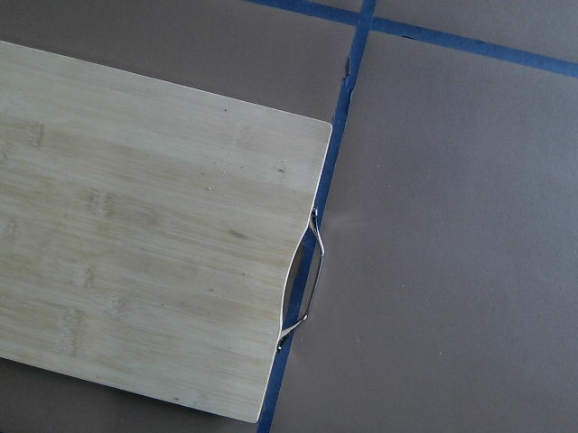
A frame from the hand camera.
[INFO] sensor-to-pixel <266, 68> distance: 13.0 inches
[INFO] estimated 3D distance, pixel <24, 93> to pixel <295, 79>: 8.3 inches
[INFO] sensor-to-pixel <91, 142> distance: 12.7 inches
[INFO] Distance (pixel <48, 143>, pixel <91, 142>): 1.3 inches
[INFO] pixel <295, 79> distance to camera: 13.0 inches
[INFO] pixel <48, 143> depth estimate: 12.7 inches
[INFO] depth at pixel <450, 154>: 13.0 inches
